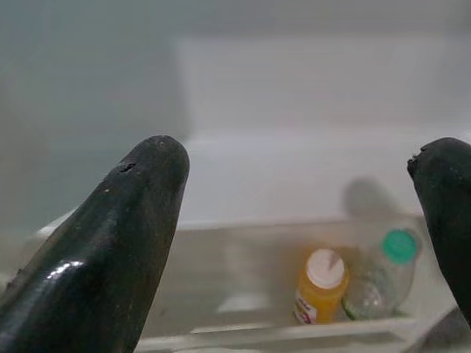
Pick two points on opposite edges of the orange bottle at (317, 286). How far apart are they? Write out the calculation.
Real span ≈ 4.6 cm
Edges: (299, 279), (341, 297)
Apparent span = √((341 − 299)² + (297 − 279)²) = 46 px
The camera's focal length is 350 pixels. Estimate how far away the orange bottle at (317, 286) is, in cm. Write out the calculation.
Distance from the camera = focal length × real span ÷ apparent span = 350 × 4.6 ÷ 46 = 35.0 cm
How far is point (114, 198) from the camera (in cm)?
6.6
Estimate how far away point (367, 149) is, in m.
0.220
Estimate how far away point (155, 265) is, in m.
0.076
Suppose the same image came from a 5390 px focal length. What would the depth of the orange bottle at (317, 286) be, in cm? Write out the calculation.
Distance from the camera = focal length × real span ÷ apparent span = 5390 × 4.6 ÷ 46 = 539.0 cm
